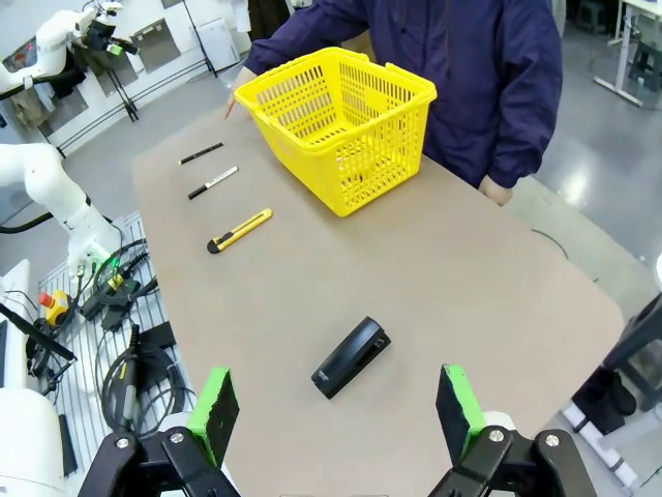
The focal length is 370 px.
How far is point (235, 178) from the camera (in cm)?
84.0
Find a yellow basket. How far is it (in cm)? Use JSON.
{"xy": [341, 118], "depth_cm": 85.8}
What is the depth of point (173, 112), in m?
3.343
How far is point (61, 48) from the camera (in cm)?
76.1
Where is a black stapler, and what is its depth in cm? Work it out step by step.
Pixel: (364, 344)
Edges: (319, 388), (380, 327)
Size in the image = √((380 − 319)² + (388 − 327)²) = 86 px
True size ≈ 11.3 cm
Distance from the camera = focal length × true size / size in the image = 370 × 11.3 / 86 = 48.6 cm
